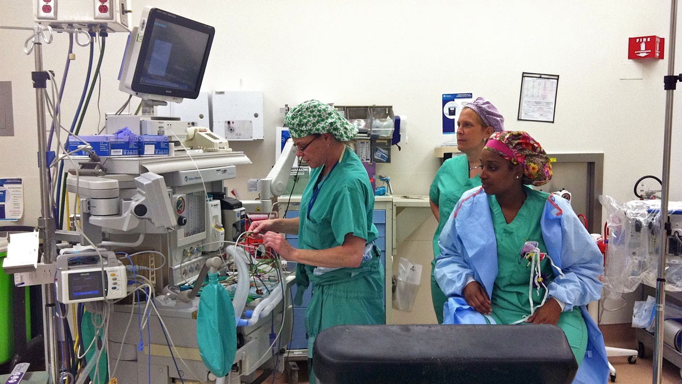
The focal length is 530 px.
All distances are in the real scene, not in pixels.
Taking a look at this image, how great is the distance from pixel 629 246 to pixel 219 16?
3071 millimetres

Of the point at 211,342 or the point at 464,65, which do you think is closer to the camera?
the point at 211,342

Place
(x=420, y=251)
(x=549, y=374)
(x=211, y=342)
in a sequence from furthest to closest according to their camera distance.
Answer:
(x=420, y=251) > (x=211, y=342) > (x=549, y=374)

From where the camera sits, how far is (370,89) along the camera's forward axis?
12.4 feet

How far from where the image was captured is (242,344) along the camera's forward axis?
186 cm

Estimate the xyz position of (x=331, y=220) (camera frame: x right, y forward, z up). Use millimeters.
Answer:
(-35, 1948, -105)

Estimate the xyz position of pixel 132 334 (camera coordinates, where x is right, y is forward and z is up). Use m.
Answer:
(-0.74, 1.87, -0.50)

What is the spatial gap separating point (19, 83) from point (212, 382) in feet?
9.50

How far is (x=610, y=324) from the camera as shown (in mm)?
3889

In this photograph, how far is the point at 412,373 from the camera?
793 millimetres

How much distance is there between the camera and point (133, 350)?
189 cm

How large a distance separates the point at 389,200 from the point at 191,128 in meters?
1.35

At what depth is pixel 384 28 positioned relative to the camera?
3.75 meters

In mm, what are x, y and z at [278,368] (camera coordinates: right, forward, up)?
(-286, 2402, -805)

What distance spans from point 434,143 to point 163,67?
225cm

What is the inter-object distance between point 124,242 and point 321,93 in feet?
7.13

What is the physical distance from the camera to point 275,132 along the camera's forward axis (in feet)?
12.4

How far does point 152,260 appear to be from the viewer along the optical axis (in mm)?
1932

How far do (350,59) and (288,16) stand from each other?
0.53 m

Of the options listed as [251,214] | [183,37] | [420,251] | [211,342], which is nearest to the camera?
[211,342]

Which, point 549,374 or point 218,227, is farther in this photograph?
point 218,227

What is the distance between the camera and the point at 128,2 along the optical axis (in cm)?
209

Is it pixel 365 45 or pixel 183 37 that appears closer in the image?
pixel 183 37
